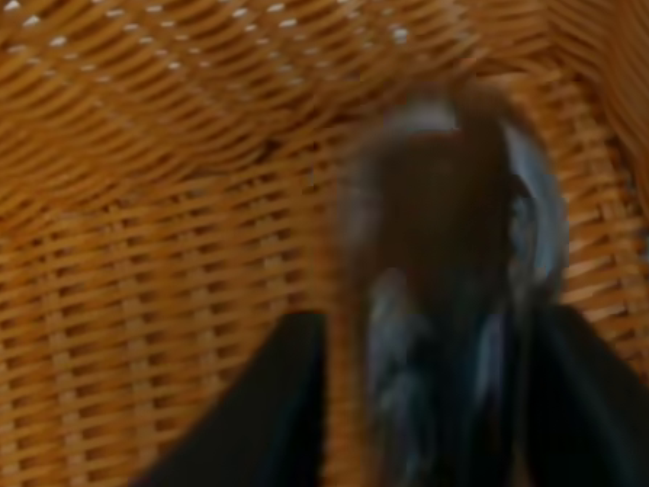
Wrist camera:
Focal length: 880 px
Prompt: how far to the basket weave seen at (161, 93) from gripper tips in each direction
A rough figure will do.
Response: 6 centimeters to the left; 0 centimeters up; 11 centimeters forward

